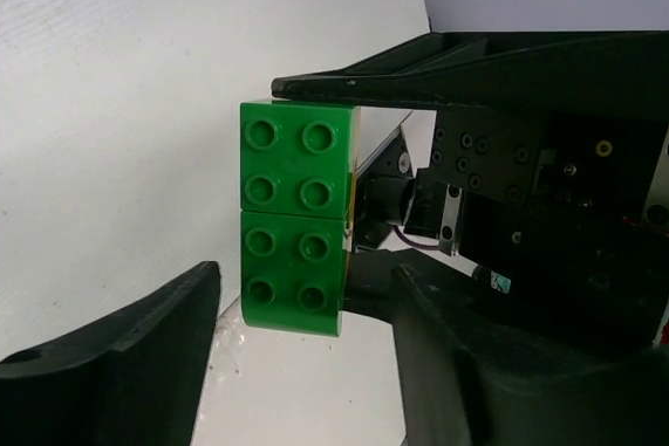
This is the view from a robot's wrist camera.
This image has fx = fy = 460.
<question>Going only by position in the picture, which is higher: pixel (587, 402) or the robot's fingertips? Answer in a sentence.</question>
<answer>The robot's fingertips are higher in the picture.</answer>
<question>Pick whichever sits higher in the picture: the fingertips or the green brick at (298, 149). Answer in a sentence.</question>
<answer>The green brick at (298, 149) is higher in the picture.</answer>
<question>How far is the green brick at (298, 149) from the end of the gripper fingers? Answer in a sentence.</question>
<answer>Distance is 40 mm.</answer>
